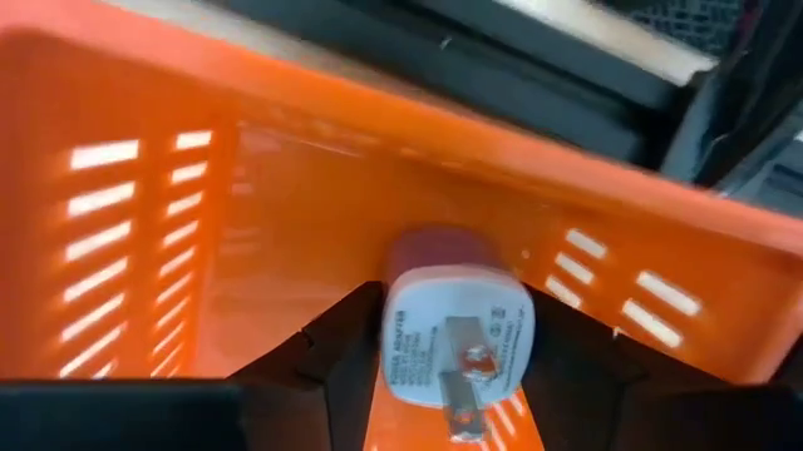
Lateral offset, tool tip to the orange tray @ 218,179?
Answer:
left 5 centimetres
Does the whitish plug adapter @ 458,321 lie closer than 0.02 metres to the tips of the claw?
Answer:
no
